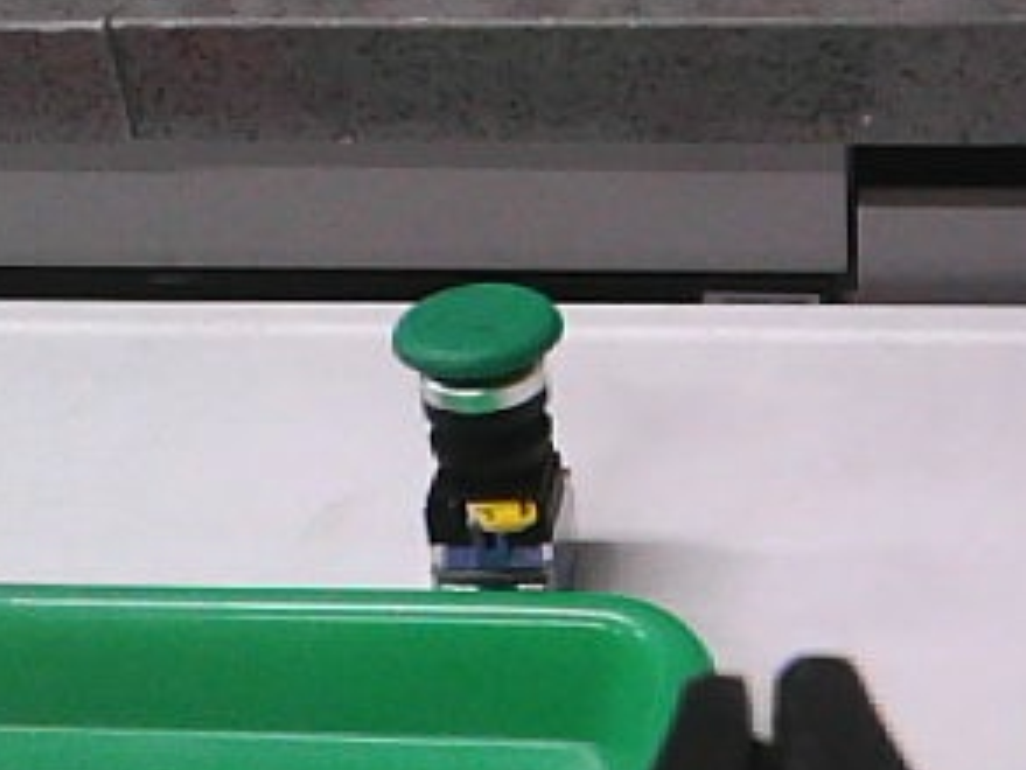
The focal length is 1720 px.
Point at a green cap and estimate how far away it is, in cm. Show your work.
Pixel: (470, 334)
Opposite edges: (393, 334), (562, 334)
Size in the image = 562 - 393 = 169 px
Actual size ~ 3.8 cm
Distance = focal length * actual size / size in the image = 1720 * 3.8 / 169 = 38.7 cm
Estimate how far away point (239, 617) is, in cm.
38.2
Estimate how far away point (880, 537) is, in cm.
44.3
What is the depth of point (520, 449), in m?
0.396
